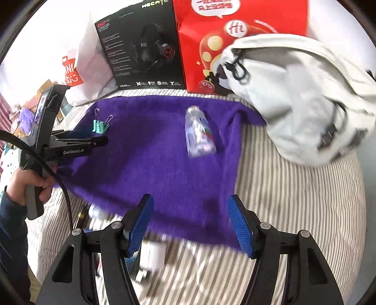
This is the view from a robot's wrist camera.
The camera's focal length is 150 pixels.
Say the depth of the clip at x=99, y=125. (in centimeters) approximately 25.5 centimeters
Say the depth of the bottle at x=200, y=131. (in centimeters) approximately 19.2 centimeters
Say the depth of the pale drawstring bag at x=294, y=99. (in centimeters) approximately 12.4 centimeters
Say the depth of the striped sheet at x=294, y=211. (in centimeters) approximately 15.4 centimeters
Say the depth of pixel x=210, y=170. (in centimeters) approximately 19.6 centimeters
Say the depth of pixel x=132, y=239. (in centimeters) approximately 6.5 centimeters
